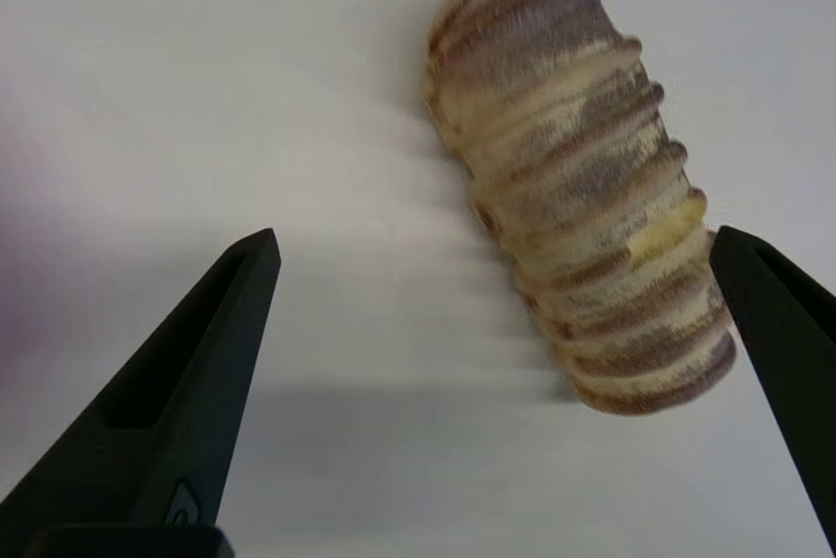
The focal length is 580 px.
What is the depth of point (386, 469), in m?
0.19
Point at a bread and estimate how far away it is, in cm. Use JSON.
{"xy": [544, 95], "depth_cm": 15.6}
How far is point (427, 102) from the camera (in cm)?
17.3
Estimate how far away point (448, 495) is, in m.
0.19
